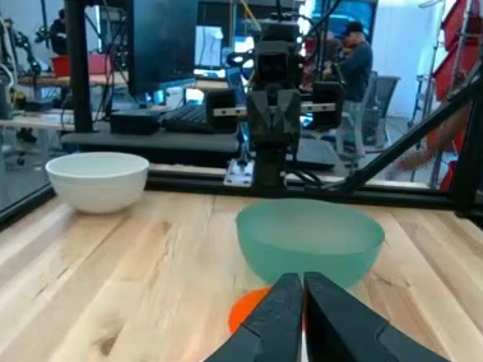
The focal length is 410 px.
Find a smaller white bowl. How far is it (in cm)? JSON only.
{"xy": [97, 179], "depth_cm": 58.1}
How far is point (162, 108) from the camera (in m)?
1.332
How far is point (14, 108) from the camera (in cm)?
305.8
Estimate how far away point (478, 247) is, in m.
0.617
